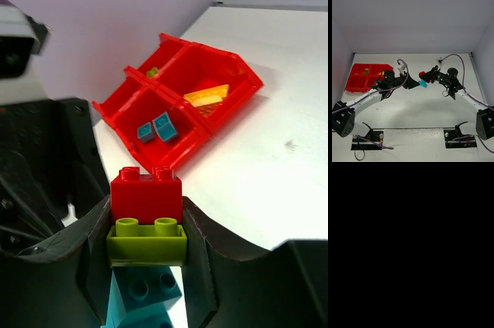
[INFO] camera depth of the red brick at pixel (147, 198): 11.7 cm
